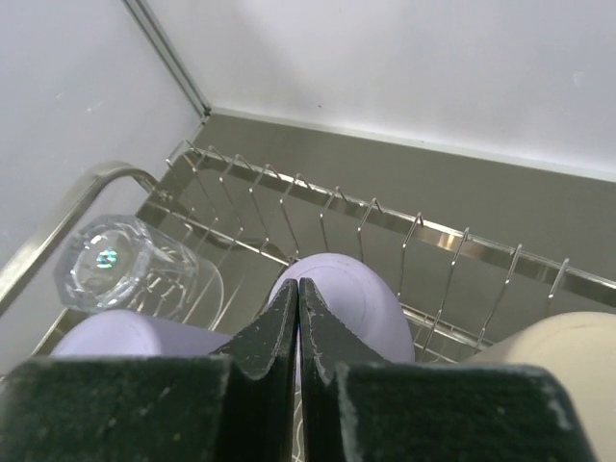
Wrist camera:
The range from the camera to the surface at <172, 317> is 26.1 centimetres.
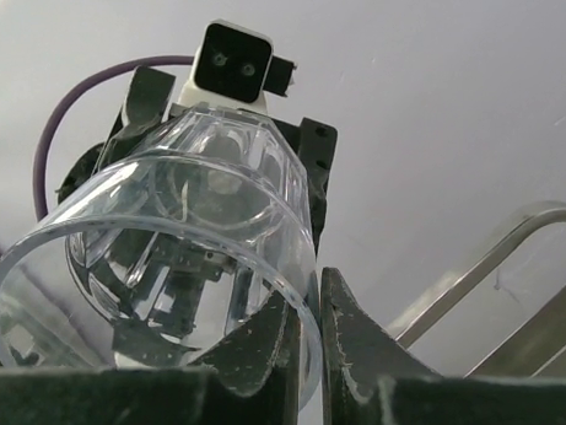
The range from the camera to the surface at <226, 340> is 9.1 centimetres.
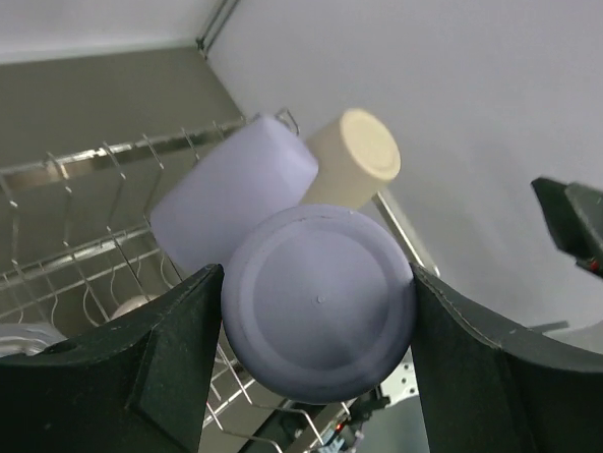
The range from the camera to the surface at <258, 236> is 12.5 centimetres.
